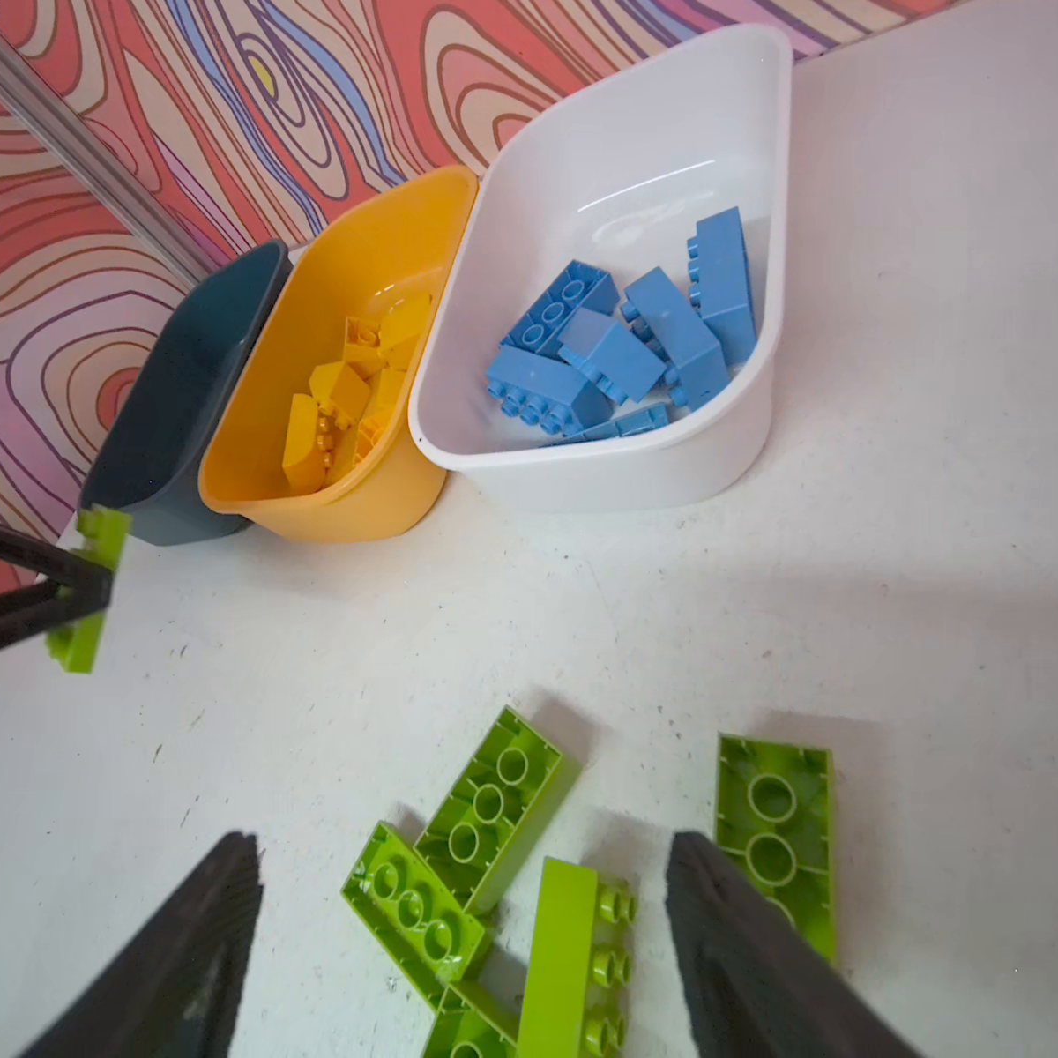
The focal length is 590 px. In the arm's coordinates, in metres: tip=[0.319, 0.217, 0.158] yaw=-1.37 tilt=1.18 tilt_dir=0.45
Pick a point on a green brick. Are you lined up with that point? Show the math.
Green brick: at (508, 791)
Going straight down, the gripper lands at: (675, 929)
Error right in the picture ~ -0.049 m
Error up in the picture ~ 0.043 m
Picture right, in the arm's axes = (cos(yaw), sin(yaw)) = (cos(-1.37), sin(-1.37)) = (0.199, -0.980)
Picture up, in the arm's axes = (-sin(yaw), cos(yaw)) = (0.980, 0.199)
Move = error right * picture right + error up * picture up = -0.049 * (0.199, -0.980) + 0.043 * (0.980, 0.199) = (0.032, 0.057) m
Target = tip + move = (0.319, 0.217) + (0.032, 0.057) = (0.351, 0.274) m
Length of the move = sqrt(0.032**2 + 0.057**2) = 0.065 m
Lined up (within 0.02 m)? 0.065 >= 0.02, so no
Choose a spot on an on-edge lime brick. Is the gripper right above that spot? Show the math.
On-edge lime brick: at (396, 894)
Going straight down, the gripper lands at: (675, 929)
Error right in the picture ~ -0.105 m
Error up in the picture ~ 0.015 m
Picture right, in the arm's axes = (cos(yaw), sin(yaw)) = (cos(-1.37), sin(-1.37)) = (0.199, -0.980)
Picture up, in the arm's axes = (-sin(yaw), cos(yaw)) = (0.980, 0.199)
Move = error right * picture right + error up * picture up = -0.105 * (0.199, -0.980) + 0.015 * (0.980, 0.199) = (-0.006, 0.106) m
Target = tip + move = (0.319, 0.217) + (-0.006, 0.106) = (0.313, 0.323) m
Length of the move = sqrt((-0.006)**2 + 0.106**2) = 0.106 m
Lined up (within 0.02 m)? 0.106 >= 0.02, so no
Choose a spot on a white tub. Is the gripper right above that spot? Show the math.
White tub: at (660, 148)
Going straight down, the gripper lands at: (675, 929)
Error right in the picture ~ 0.085 m (as if seen from straight overhead; perspective puts the point's pixel left of the landing spot)
Error up in the picture ~ 0.360 m
Picture right, in the arm's axes = (cos(yaw), sin(yaw)) = (cos(-1.37), sin(-1.37)) = (0.199, -0.980)
Picture up, in the arm's axes = (-sin(yaw), cos(yaw)) = (0.980, 0.199)
Move = error right * picture right + error up * picture up = 0.085 * (0.199, -0.980) + 0.360 * (0.980, 0.199) = (0.370, -0.012) m
Target = tip + move = (0.319, 0.217) + (0.370, -0.012) = (0.689, 0.205) m
Length of the move = sqrt(0.370**2 + (-0.012)**2) = 0.370 m
Lined up (within 0.02 m)? 0.370 >= 0.02, so no
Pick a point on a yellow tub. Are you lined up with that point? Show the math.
Yellow tub: at (378, 258)
Going straight down, the gripper lands at: (675, 929)
Error right in the picture ~ -0.121 m
Error up in the picture ~ 0.418 m
Picture right, in the arm's axes = (cos(yaw), sin(yaw)) = (cos(-1.37), sin(-1.37)) = (0.199, -0.980)
Picture up, in the arm's axes = (-sin(yaw), cos(yaw)) = (0.980, 0.199)
Move = error right * picture right + error up * picture up = -0.121 * (0.199, -0.980) + 0.418 * (0.980, 0.199) = (0.386, 0.202) m
Target = tip + move = (0.319, 0.217) + (0.386, 0.202) = (0.705, 0.419) m
Length of the move = sqrt(0.386**2 + 0.202**2) = 0.436 m
Lined up (within 0.02 m)? 0.436 >= 0.02, so no
